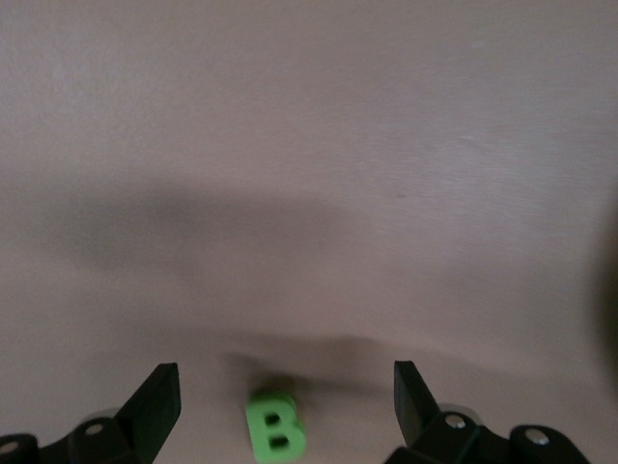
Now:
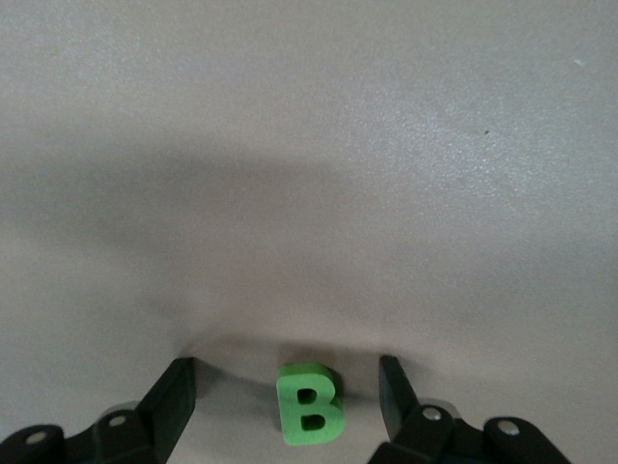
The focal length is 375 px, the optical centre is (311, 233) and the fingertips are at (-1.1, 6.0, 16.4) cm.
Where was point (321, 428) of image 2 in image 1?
[286, 448]
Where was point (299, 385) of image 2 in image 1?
[265, 411]
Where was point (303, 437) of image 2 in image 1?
[271, 454]
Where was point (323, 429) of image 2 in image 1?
[287, 449]
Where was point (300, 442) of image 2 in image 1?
[268, 458]
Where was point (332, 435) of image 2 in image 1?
[296, 453]
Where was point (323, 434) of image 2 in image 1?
[288, 453]
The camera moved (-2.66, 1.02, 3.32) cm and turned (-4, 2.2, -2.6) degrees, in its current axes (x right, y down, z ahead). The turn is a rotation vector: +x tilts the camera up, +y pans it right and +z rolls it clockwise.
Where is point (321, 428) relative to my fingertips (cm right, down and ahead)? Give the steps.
Same point in image 1: (286, 448)
Lens distortion: small
With the camera's turn undone = (286, 448) rotated by (4, -2.2, 2.6) degrees = (264, 414)
Disparity in x = 264 - 321 = -57 px
Pixels from centre = 264 - 311 = -47 px
Depth = (focal length * move right - pixels from centre * move ahead) / disparity = (375 * (-2.66) - (-47) * 3.32) / (-57) = (-997.5 - (-156.04)) / (-57) = -841.46 / (-57) = 14.8 cm
Right of the camera = (x - centre x) * depth / focal length = (321 - 311) * 14.8 / 375 = 0.4 cm
Down from the camera = (y - centre y) * depth / focal length = (428 - 233) * 14.8 / 375 = 7.7 cm
From the fingertips = (right, down, depth) - fingertips = (0.4, 7.7, 14.8) - (-1.1, 6.0, 16.4) = (1.5, 1.7, -1.6) cm
Between the fingers? maybe
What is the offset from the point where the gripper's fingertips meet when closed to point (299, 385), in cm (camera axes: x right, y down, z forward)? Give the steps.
Same point in image 1: (265, 411)
Lens distortion: small
With the camera's turn undone = (265, 411) rotated by (4, -2.2, 2.6) degrees = (245, 378)
Disparity in x = 245 - 299 = -54 px
Pixels from centre = 245 - 311 = -66 px
Depth = (focal length * move right - pixels from centre * move ahead) / disparity = (375 * (-2.66) - (-66) * 3.32) / (-54) = (-997.5 - (-219.12)) / (-54) = -778.38 / (-54) = 14.4 cm
Right of the camera = (x - centre x) * depth / focal length = (299 - 311) * 14.4 / 375 = -0.5 cm
Down from the camera = (y - centre y) * depth / focal length = (385 - 233) * 14.4 / 375 = 5.8 cm
From the fingertips = (right, down, depth) - fingertips = (-0.5, 5.8, 14.4) - (-1.1, 6.0, 16.4) = (0.6, -0.2, -2.0) cm
Between the fingers? yes
